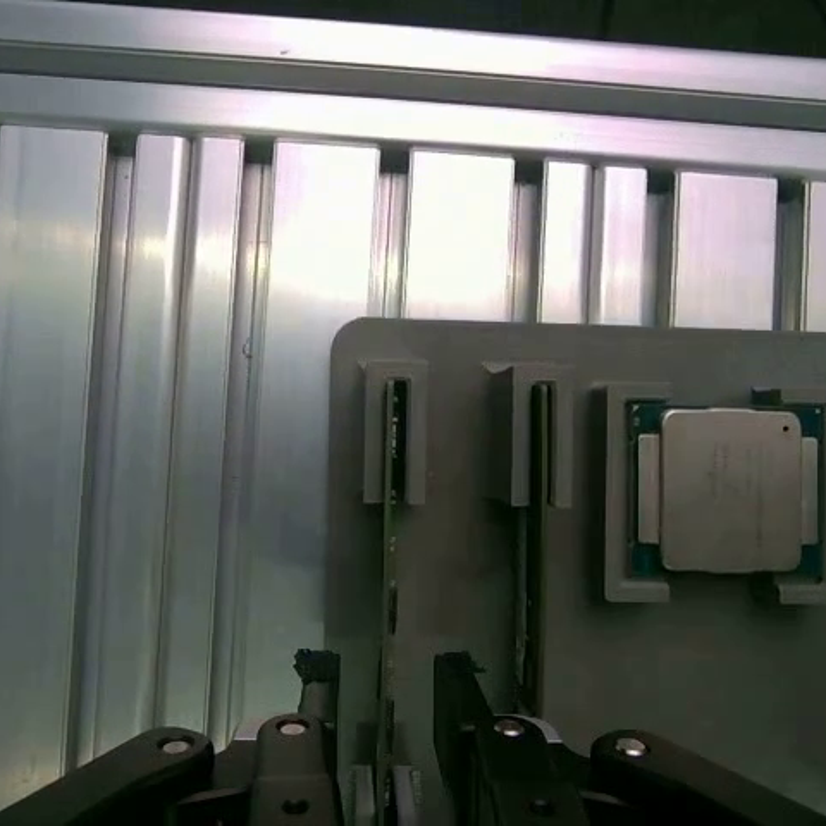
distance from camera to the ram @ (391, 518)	18.1 cm
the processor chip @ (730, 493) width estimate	3.8 cm
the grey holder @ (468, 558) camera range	18.6 cm
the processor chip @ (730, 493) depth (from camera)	17.5 cm
